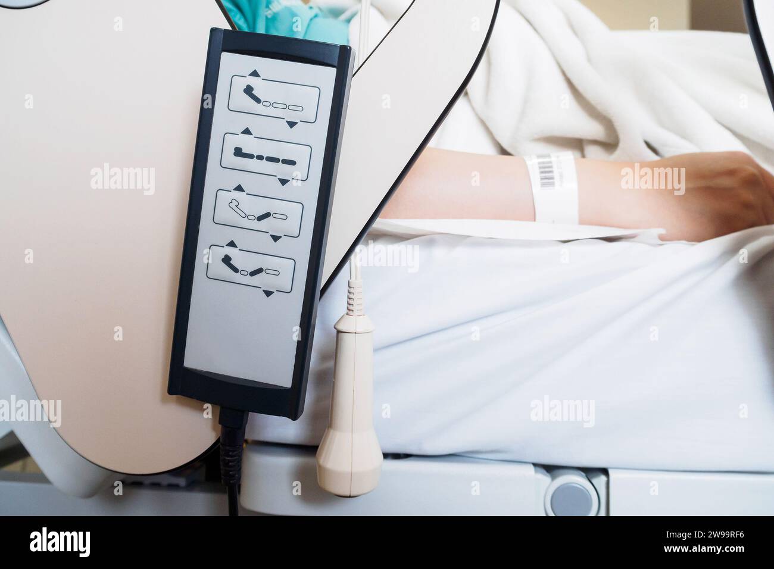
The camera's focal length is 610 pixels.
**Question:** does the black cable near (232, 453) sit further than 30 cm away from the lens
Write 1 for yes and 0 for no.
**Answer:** 1

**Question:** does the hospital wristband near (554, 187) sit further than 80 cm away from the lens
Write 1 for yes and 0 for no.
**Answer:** 0

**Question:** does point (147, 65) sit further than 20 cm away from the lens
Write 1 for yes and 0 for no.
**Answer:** 1

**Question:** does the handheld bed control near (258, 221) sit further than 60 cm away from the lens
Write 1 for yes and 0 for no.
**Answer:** 0

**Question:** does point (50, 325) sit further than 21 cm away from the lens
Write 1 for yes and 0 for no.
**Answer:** 1

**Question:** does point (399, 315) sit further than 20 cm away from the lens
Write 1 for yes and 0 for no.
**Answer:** 1

